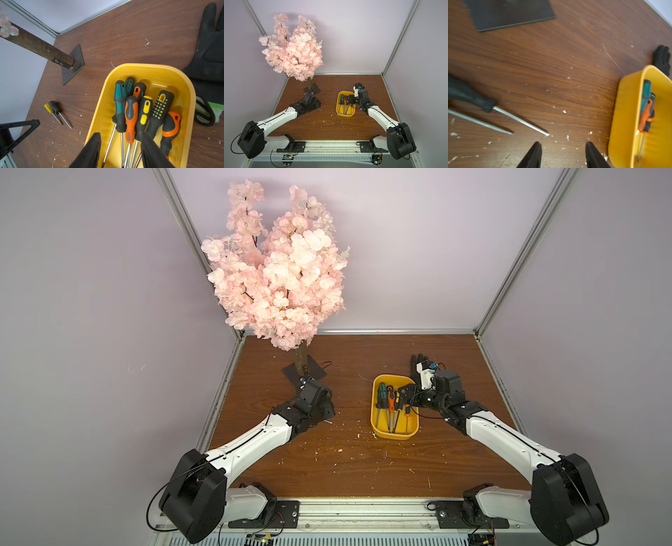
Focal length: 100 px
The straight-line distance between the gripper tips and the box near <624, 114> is 178 mm.
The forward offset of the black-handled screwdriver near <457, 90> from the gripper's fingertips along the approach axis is 47 mm.
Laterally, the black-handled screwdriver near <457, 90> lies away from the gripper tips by 133 mm left.
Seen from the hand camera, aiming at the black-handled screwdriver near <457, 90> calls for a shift up.
